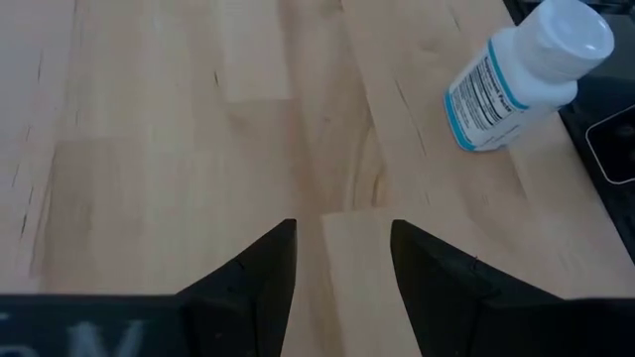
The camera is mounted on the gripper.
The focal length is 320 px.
Are the camera and the spot at pixel (351, 334) separated by more than 39 cm?
a. Yes
b. No
=> b.
I'm trying to figure out if the spot at pixel (449, 60) or the spot at pixel (82, 52) is closer to the camera. Which?
a. the spot at pixel (449, 60)
b. the spot at pixel (82, 52)
=> b.
What's the camera's distance to the spot at pixel (223, 79)?
a. 42.1 cm
b. 20.8 cm
=> b.
